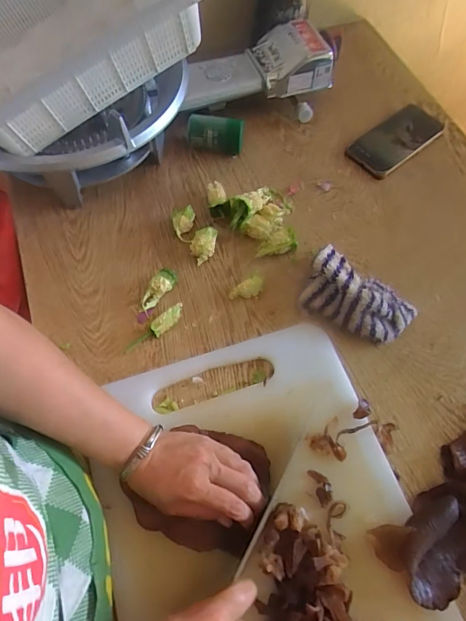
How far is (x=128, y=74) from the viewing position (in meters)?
0.484

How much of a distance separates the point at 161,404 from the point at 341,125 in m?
0.540

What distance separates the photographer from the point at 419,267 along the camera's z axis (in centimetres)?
55.8

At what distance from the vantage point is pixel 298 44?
0.644 meters

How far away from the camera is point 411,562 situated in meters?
0.369

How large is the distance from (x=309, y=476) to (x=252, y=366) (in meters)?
0.135

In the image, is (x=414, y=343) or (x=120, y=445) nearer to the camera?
(x=120, y=445)

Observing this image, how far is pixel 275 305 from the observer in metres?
0.524

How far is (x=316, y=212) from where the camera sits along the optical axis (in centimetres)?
59.5

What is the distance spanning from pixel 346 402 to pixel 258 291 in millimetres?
171

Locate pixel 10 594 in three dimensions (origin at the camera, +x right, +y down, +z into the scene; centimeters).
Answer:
(-10.1, 12.9, 18.6)

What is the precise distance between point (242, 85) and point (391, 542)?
25.01 inches

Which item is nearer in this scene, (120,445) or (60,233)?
(120,445)

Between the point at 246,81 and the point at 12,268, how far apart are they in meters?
0.534

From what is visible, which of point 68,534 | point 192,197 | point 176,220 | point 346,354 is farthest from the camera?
point 192,197

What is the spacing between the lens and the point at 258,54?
0.662m

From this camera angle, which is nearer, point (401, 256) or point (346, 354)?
point (346, 354)

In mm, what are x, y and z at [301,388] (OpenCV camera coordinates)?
(77, 88, 461)

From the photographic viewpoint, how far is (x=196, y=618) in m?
0.293

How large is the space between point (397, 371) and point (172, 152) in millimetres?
467

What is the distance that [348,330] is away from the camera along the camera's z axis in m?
0.498

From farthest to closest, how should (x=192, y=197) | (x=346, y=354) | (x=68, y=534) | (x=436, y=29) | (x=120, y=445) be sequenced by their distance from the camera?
1. (x=436, y=29)
2. (x=192, y=197)
3. (x=346, y=354)
4. (x=120, y=445)
5. (x=68, y=534)

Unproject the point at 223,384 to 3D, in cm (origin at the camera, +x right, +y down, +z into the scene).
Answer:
(-1.1, 8.6, 47.4)
